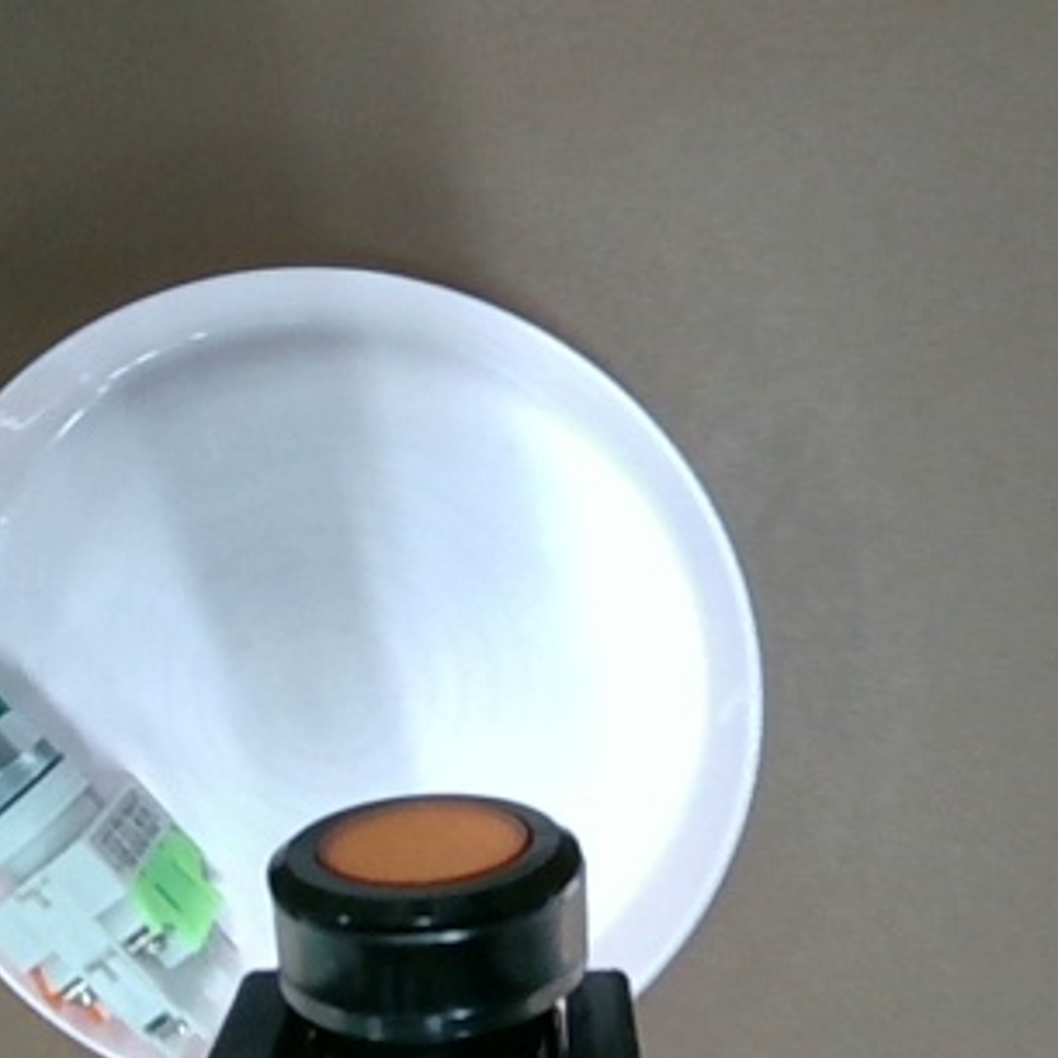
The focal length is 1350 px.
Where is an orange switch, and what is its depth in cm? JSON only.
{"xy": [421, 910], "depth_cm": 13.4}
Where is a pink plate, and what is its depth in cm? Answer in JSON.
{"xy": [345, 553], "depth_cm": 29.1}
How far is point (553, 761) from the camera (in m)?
0.300
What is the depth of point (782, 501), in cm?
29.4
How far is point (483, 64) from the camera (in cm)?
27.6
